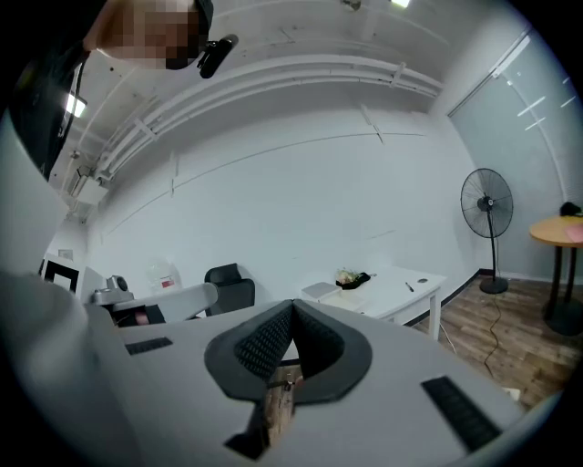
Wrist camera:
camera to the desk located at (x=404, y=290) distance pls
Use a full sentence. In camera coordinates, the desk located at (x=404, y=290) has a depth of 0.65 m.
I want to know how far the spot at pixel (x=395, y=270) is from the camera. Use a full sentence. The distance from the camera to the spot at pixel (x=395, y=270) comes out to 1.00 m.
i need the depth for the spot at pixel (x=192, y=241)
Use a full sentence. The distance between the lens and the spot at pixel (x=192, y=241) is 1.26 m.
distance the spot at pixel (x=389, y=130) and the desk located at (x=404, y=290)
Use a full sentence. Measured in 3D, the distance from the spot at pixel (x=389, y=130) to the desk located at (x=404, y=290) is 1.83 m.
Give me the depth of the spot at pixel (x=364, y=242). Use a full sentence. Relative to the camera, the spot at pixel (x=364, y=242) sits at a depth of 1.18 m.
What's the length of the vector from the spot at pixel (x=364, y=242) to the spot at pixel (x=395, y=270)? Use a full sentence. Going straight from the spot at pixel (x=364, y=242) to the spot at pixel (x=395, y=270) covers 0.37 m.
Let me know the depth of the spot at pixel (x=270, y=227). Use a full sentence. Judging by eye, the spot at pixel (x=270, y=227) is 1.23 m from the camera.
